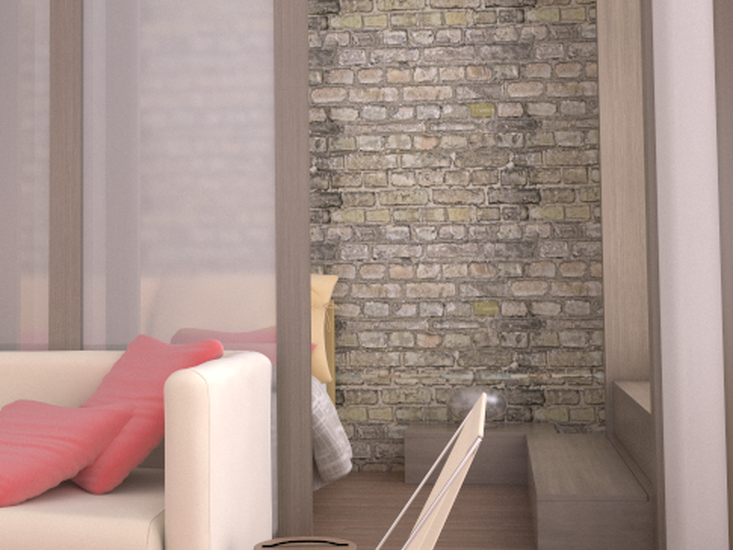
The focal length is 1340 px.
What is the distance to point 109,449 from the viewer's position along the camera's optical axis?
10.8ft

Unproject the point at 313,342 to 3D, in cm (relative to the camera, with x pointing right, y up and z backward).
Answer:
(-26, -32, -652)

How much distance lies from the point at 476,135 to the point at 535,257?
0.68m

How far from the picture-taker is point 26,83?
4129mm

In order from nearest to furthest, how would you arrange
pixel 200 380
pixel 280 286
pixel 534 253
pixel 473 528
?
pixel 200 380
pixel 280 286
pixel 473 528
pixel 534 253

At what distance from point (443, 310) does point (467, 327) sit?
0.15m

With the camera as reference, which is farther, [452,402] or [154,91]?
[452,402]

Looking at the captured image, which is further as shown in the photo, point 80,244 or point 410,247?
point 410,247

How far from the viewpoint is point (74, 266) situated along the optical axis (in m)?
4.05

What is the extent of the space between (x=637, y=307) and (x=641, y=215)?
43 cm

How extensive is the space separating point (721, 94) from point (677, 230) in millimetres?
420

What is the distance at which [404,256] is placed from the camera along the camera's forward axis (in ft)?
22.3

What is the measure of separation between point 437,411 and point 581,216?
1210 mm

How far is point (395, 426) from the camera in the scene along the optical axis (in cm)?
680

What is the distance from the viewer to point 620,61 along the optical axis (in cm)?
626

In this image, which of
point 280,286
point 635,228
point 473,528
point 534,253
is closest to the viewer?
point 280,286

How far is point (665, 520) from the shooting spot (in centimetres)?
435

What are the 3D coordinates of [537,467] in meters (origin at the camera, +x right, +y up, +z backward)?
(0.64, -0.72, -5.13)

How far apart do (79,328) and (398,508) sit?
208 centimetres

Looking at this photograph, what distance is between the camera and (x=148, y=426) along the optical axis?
3.33m

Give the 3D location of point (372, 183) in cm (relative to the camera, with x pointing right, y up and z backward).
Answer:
(3, 47, -682)

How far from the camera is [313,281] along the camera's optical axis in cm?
667

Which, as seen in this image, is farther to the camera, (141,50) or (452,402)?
(452,402)
